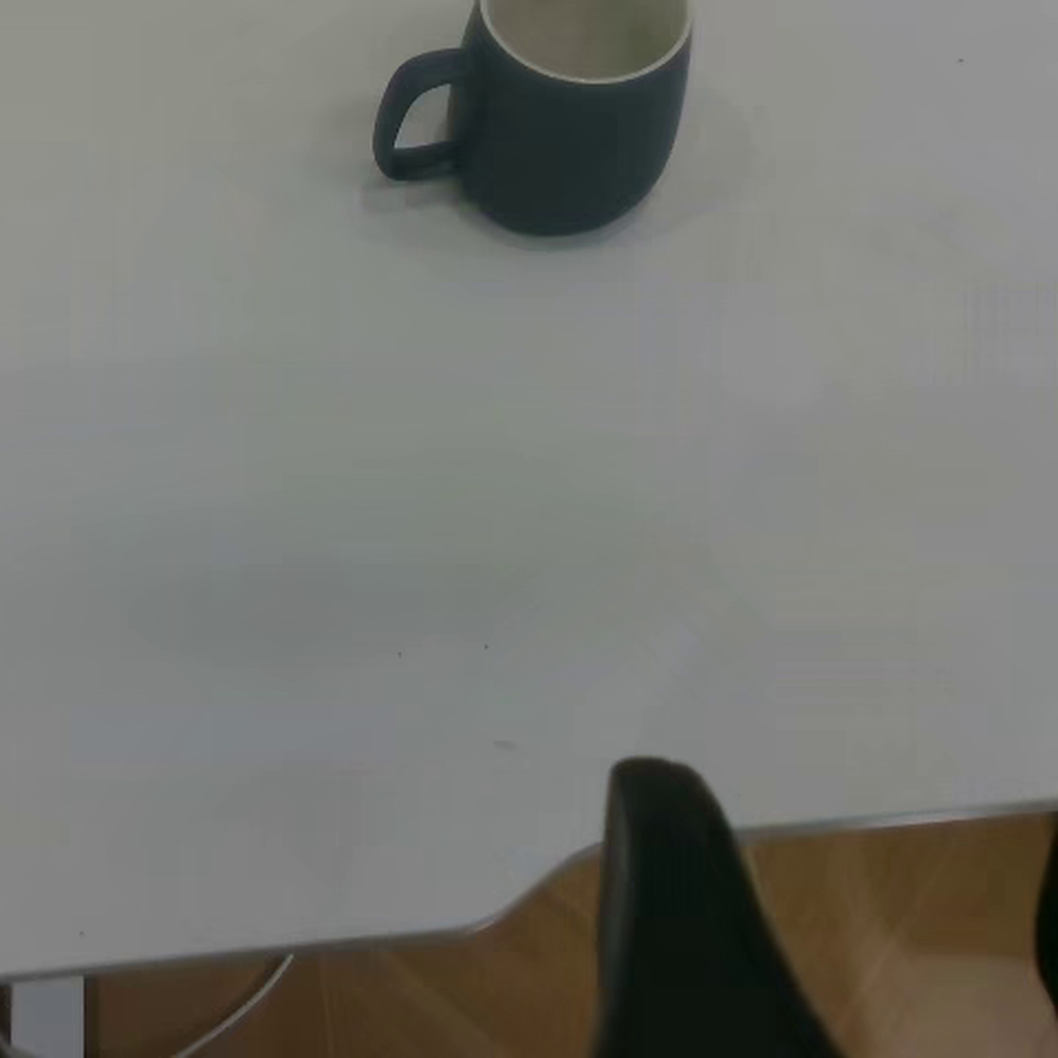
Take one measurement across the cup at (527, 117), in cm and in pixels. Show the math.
Actual size: about 11.9 cm
Opposite edges: (375, 117), (679, 117)
Size in pixels = 679 - 375 = 304 px
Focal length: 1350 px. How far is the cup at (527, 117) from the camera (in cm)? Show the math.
Depth = focal length * actual size / size in pixels = 1350 * 11.9 / 304 = 52.8 cm
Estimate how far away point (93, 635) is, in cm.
49.5
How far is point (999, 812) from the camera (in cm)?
48.1
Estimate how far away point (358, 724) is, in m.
0.485
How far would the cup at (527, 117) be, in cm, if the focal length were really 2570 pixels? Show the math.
Depth = focal length * actual size / size in pixels = 2570 * 11.9 / 304 = 100.6 cm
